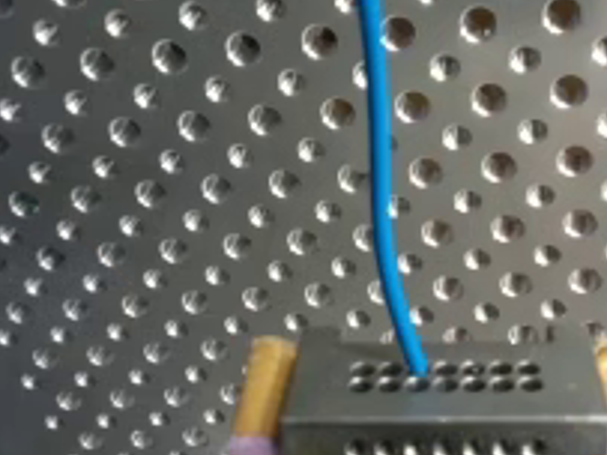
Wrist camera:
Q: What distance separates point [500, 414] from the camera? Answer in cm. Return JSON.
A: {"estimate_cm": 10.7}
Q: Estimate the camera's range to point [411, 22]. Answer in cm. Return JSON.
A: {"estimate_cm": 21.8}
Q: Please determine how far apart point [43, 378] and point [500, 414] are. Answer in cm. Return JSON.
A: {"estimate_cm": 24.5}
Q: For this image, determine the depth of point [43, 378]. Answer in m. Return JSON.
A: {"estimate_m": 0.324}
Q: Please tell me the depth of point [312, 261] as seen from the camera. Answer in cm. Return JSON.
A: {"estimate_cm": 26.8}
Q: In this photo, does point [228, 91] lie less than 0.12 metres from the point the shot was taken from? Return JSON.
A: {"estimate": false}
